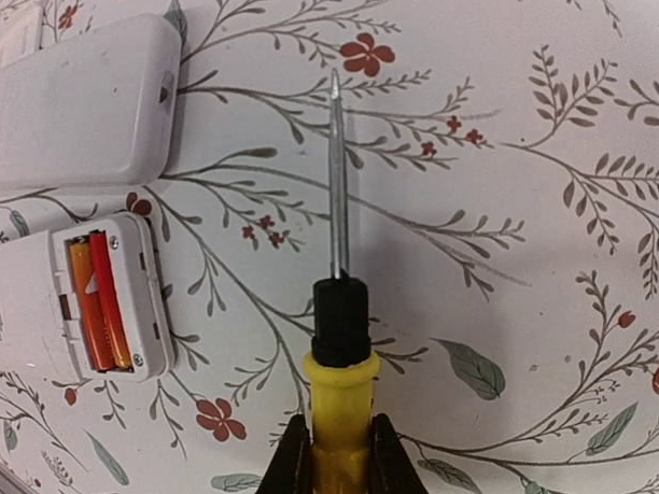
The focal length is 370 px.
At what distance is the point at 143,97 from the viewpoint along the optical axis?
0.288ft

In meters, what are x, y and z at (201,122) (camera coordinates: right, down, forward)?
(-0.039, -0.038, 0.103)

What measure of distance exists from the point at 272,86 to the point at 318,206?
37 mm

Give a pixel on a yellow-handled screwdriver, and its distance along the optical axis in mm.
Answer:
[341, 405], 79 mm

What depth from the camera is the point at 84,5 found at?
10.9 cm

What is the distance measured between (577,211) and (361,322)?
68 mm

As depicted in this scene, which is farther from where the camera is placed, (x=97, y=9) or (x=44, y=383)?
(x=44, y=383)

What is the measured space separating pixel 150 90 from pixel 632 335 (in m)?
0.161

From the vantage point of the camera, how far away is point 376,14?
3.58 inches

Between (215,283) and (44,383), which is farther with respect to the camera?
(44,383)

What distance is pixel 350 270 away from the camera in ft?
0.324

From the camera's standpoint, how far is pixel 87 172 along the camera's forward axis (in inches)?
3.66

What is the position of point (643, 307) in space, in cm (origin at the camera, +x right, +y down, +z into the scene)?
(9.7, 1.9, 8.4)

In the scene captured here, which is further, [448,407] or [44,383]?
[44,383]

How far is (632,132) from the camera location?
3.16 inches

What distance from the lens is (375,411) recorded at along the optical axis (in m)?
0.101

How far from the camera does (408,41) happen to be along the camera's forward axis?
0.296 ft

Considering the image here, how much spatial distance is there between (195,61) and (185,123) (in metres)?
0.021
